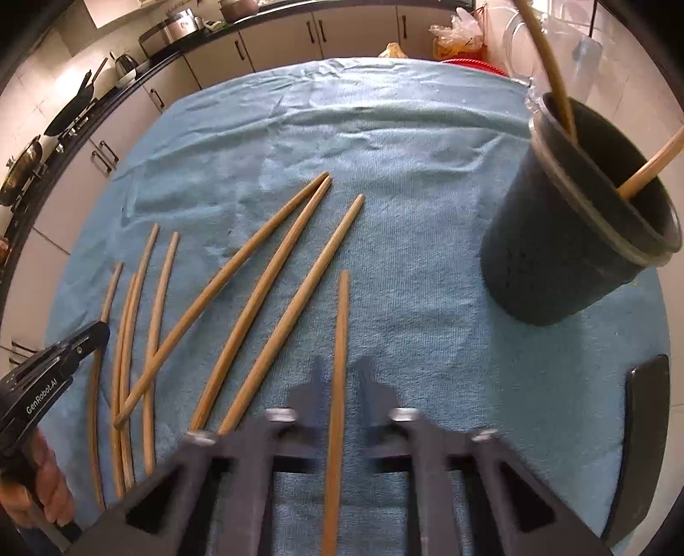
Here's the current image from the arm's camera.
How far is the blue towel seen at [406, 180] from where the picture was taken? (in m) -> 0.165 metres, roughly.
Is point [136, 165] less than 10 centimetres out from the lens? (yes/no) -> No
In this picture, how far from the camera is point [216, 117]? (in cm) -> The camera is 25.3 centimetres from point [216, 117].
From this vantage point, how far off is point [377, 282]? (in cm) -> Depth: 14.2 centimetres.
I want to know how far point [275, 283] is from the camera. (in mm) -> 150 millimetres from the camera.
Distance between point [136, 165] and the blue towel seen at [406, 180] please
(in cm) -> Somewhere around 35.7 centimetres.
